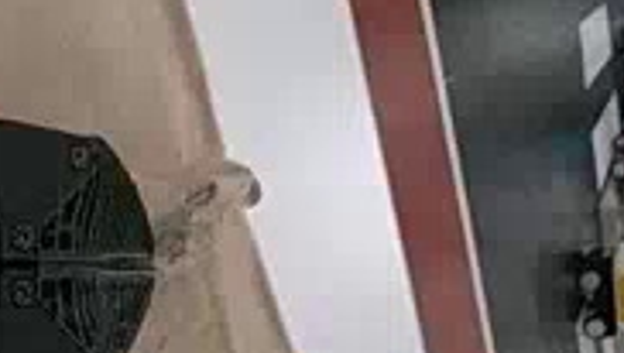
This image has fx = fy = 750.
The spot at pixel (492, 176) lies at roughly 378.9 centimeters from the camera.
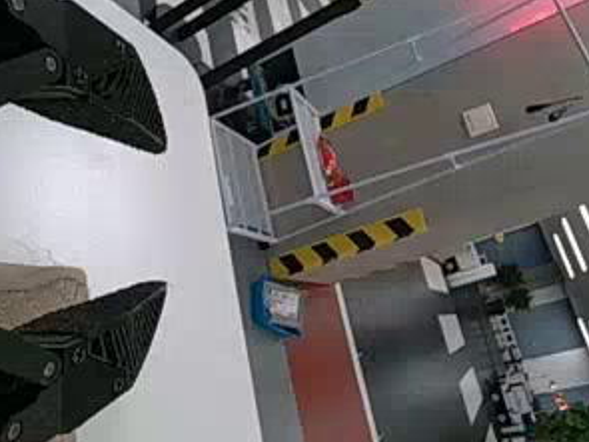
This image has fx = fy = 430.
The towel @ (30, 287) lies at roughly 24.4 centimeters from the camera.
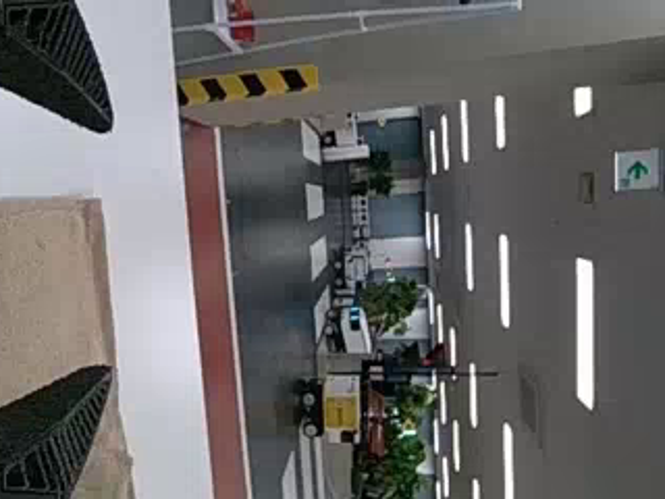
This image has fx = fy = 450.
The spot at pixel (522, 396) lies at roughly 580.1 centimeters from the camera.
